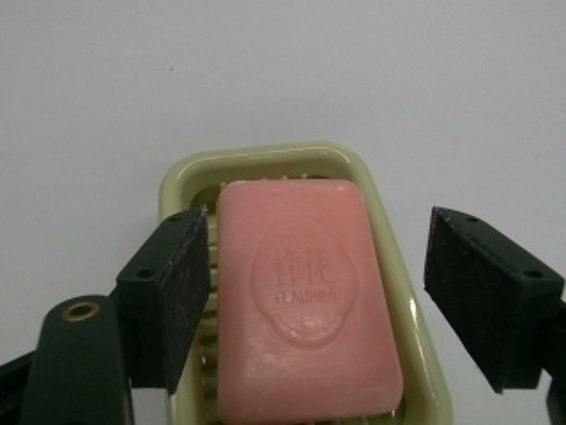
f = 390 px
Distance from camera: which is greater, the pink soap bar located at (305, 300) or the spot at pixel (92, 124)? The spot at pixel (92, 124)
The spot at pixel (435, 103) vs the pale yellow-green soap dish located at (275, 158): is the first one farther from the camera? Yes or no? Yes
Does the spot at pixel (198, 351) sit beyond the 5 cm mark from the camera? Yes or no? Yes
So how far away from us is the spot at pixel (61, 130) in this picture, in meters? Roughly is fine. 0.19 m
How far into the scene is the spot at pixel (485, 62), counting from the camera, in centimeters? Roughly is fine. 24 cm
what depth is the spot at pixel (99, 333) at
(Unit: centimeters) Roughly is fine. 6 cm
